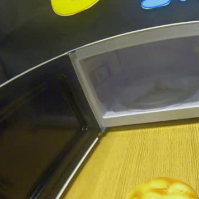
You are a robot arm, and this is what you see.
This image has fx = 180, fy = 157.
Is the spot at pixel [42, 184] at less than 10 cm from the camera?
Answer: No
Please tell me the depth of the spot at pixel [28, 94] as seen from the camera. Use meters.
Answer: 0.301 m
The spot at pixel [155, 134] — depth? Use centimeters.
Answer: 35.4 cm
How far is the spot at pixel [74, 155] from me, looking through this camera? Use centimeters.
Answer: 35.1 cm
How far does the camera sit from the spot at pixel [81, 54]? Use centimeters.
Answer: 37.0 cm
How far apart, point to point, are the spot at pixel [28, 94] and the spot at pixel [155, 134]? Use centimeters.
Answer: 26.1 cm
